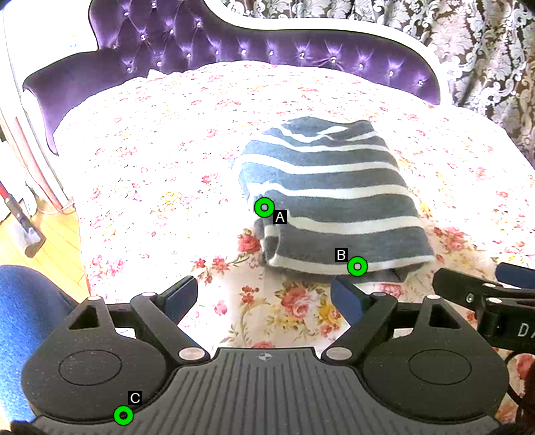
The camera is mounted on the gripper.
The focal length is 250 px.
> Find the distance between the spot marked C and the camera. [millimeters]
Roughly 34 mm from the viewpoint.
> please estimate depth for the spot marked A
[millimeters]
Somewhere near 207 mm.
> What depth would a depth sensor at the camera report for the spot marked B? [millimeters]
Its depth is about 177 mm.
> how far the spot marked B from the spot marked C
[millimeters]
roughly 174 mm
